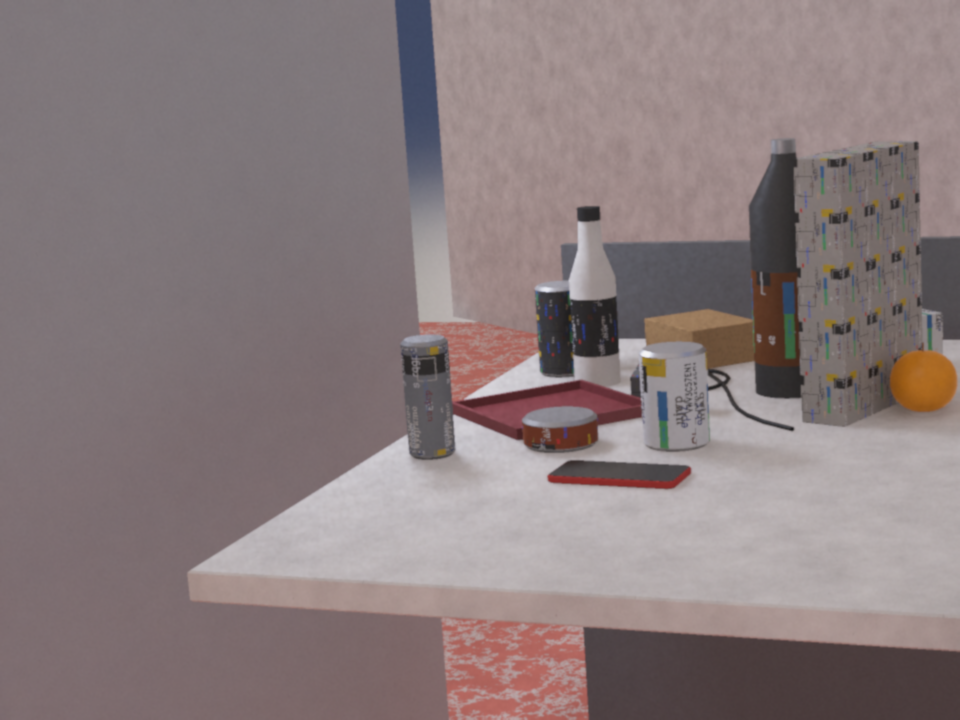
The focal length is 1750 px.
How far is the bottle @ 594,305 away from the can @ 554,329? I need it in meters. Round it.
=> Roughly 0.1 m.
So how far away from us is the box @ 708,331 in this picture? I need it in meters. Round it.
=> Roughly 2.3 m.
Estimate how far from the lens the can @ 554,329 is. I need it in meters. Round it.
=> Roughly 2.3 m.
